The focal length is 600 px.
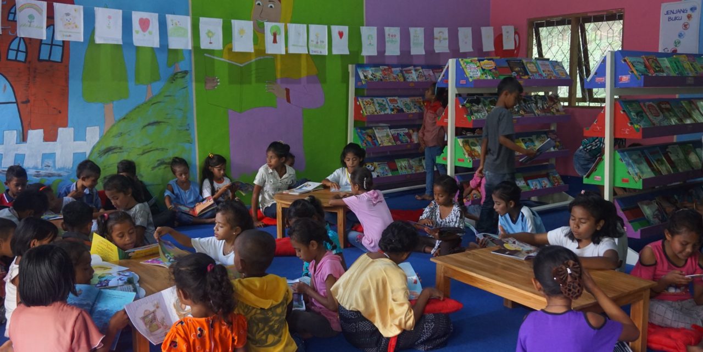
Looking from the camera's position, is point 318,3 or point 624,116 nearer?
point 624,116

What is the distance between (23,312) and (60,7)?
3824 millimetres

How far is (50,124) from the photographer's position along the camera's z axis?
19.1 ft

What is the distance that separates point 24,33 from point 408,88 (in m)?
4.61

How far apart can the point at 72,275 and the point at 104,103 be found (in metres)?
4.07

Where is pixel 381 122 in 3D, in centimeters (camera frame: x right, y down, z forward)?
(41, -72, 810)

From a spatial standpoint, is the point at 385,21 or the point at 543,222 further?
the point at 385,21

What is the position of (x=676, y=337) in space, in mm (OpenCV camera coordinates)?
(1660, 824, 3043)

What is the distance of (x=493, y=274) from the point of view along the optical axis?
3.05m

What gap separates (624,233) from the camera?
11.9 feet

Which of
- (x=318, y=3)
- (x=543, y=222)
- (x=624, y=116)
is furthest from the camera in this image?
(x=318, y=3)

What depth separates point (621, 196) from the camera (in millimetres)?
5145

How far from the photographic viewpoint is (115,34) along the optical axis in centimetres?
582

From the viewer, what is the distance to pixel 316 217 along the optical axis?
13.0 feet

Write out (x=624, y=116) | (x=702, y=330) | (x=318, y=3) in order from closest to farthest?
1. (x=702, y=330)
2. (x=624, y=116)
3. (x=318, y=3)

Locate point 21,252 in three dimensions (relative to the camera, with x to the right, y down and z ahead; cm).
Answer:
(-170, 39, 307)

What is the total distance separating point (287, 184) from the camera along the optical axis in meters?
6.25

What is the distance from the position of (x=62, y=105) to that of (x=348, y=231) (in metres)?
3.10

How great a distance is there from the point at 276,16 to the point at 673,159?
4512 mm

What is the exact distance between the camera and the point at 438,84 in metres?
6.36

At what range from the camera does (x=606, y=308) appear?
2.42 m

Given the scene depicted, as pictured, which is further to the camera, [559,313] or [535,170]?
[535,170]

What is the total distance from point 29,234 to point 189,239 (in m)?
0.93
